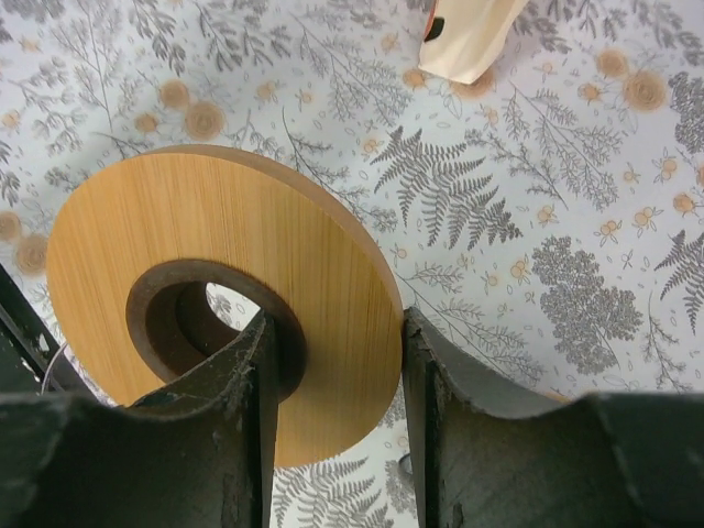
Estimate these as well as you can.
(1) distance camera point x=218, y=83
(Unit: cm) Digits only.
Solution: 42.1
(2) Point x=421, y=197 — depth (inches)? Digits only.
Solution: 16.1
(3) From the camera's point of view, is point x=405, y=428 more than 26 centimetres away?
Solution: Yep
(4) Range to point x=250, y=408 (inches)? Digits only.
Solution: 3.7
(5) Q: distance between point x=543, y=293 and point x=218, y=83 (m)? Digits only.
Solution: 0.373
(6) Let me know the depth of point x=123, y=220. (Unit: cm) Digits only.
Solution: 12.4
